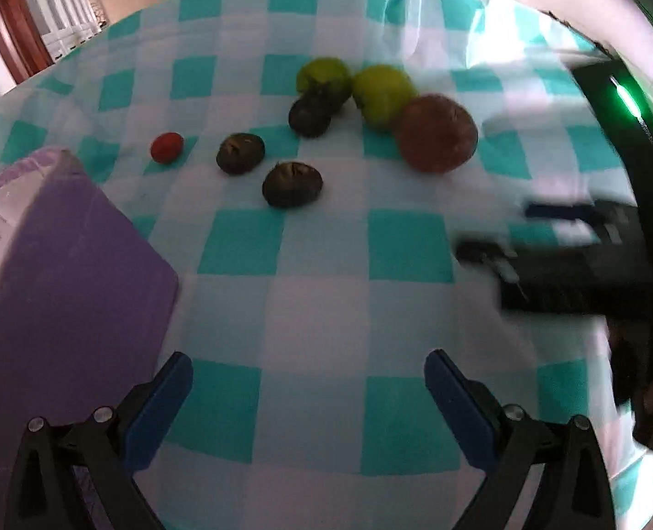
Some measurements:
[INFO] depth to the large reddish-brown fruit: 7 inches.
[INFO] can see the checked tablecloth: Y.
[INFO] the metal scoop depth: Not visible.
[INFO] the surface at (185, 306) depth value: 7 inches.
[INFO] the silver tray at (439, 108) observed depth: Silver tray not visible.
